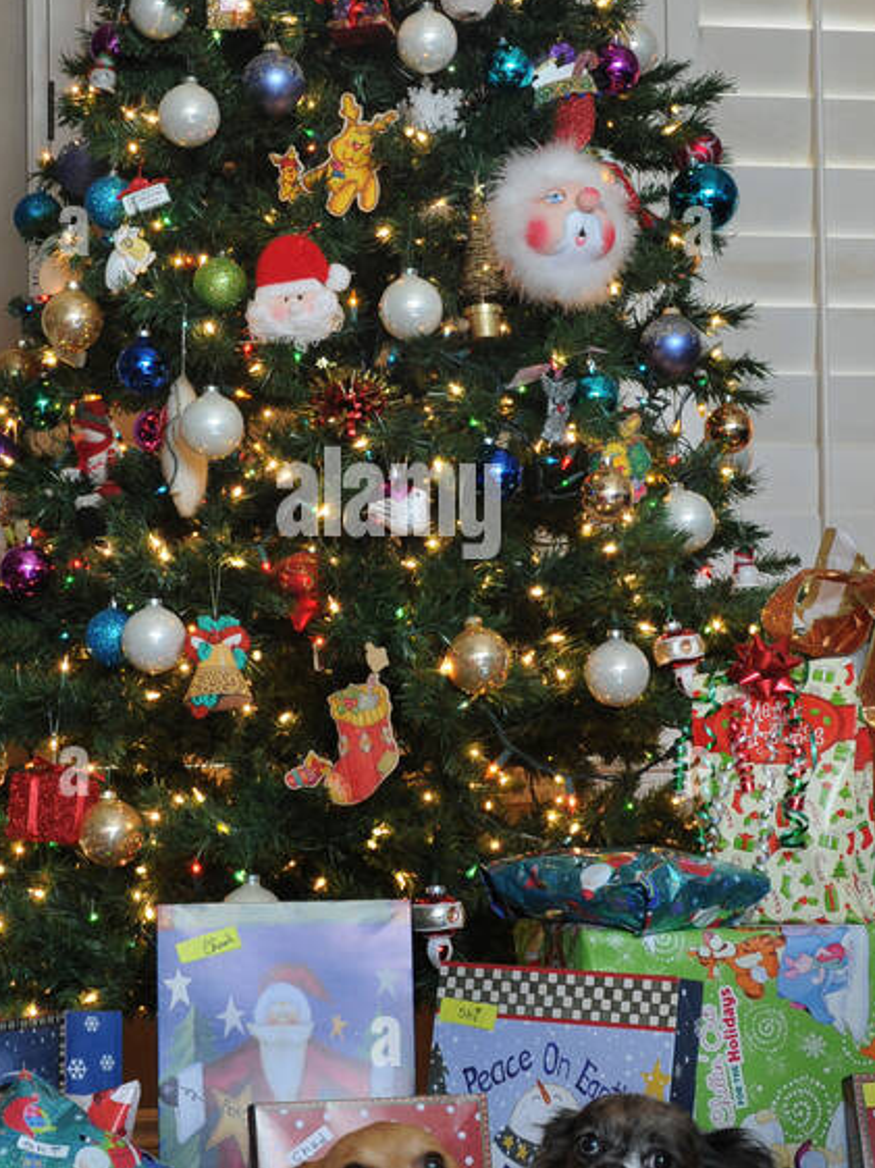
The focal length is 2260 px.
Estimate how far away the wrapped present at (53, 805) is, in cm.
314.8
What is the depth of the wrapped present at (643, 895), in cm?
265.8
